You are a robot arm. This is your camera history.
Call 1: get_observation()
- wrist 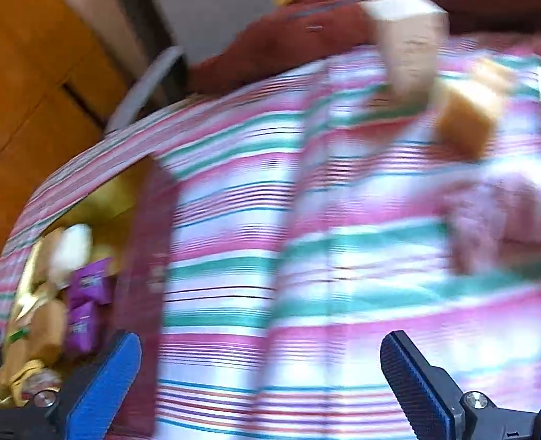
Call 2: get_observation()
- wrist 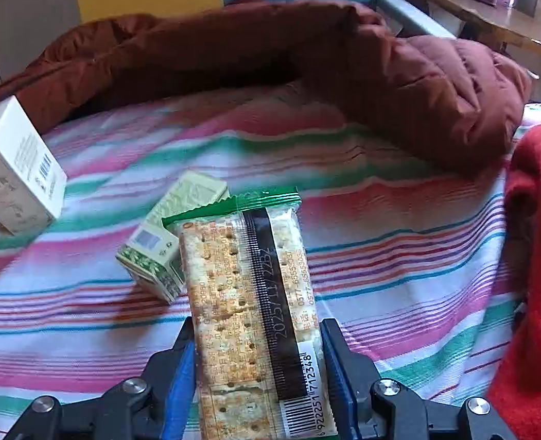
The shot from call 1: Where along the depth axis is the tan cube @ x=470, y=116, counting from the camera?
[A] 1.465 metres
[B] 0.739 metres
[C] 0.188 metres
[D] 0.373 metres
[C]
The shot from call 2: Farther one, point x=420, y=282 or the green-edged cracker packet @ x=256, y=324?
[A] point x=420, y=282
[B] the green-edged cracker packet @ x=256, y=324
[A]
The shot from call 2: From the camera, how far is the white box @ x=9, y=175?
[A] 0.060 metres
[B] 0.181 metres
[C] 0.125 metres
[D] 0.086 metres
[B]
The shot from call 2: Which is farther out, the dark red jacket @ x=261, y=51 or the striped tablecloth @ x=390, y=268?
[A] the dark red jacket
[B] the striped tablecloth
[A]
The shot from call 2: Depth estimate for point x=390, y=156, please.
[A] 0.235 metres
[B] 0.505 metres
[A]
